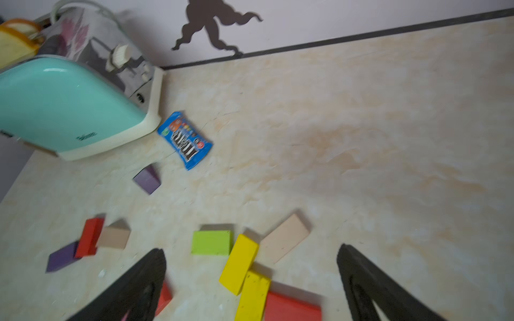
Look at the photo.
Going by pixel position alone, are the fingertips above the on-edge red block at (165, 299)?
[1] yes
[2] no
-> 1
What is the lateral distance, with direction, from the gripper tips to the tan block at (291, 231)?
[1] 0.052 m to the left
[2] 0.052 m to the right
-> 2
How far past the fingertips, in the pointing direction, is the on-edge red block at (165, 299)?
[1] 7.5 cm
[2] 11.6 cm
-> 1
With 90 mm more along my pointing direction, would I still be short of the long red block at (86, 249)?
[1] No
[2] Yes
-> 2
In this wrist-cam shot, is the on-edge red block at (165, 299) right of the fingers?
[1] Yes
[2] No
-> 2
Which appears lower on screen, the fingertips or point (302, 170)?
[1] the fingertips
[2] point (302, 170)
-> 1
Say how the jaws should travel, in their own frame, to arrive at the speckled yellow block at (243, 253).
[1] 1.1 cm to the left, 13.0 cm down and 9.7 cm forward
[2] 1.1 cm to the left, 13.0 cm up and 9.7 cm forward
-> 1
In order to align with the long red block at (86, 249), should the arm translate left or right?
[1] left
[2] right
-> 1
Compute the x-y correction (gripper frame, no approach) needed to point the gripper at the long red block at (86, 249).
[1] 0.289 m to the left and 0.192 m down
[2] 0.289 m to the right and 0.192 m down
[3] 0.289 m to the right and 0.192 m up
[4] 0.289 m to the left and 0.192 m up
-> 1
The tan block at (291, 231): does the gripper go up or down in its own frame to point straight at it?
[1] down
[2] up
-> 1
